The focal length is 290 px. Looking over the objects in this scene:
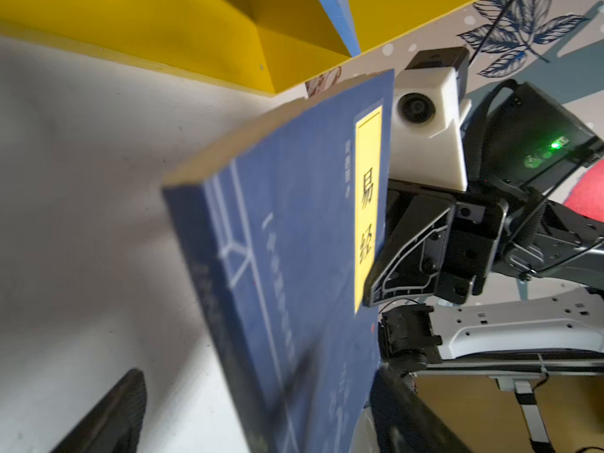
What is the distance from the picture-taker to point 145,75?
209mm

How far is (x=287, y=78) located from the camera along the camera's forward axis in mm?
446

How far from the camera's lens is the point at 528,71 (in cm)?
64.3

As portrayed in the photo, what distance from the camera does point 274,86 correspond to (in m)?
0.454

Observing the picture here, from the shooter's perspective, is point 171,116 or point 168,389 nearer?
point 168,389

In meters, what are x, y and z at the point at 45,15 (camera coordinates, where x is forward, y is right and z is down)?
(0.132, -0.136, -0.105)

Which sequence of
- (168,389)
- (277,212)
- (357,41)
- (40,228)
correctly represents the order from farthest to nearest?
(357,41)
(168,389)
(40,228)
(277,212)

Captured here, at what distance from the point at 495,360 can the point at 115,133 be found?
0.883m

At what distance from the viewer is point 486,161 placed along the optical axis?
0.830ft

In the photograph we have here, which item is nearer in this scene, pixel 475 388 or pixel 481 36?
pixel 481 36

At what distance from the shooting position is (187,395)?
0.193 metres

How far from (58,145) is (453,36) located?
2.520 ft

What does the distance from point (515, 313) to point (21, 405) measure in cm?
53.7

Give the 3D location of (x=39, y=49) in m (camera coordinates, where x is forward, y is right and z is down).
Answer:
(0.136, -0.144, -0.091)

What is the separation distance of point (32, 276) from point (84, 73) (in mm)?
119

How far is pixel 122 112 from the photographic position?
18.1 cm

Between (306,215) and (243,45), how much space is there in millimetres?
381

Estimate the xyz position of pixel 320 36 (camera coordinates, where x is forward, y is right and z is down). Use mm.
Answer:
(413, 23, -252)

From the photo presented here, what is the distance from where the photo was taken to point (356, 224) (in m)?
0.132

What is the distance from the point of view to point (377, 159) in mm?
139

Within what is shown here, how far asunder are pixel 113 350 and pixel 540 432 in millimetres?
953

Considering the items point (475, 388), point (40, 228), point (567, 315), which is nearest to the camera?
point (40, 228)
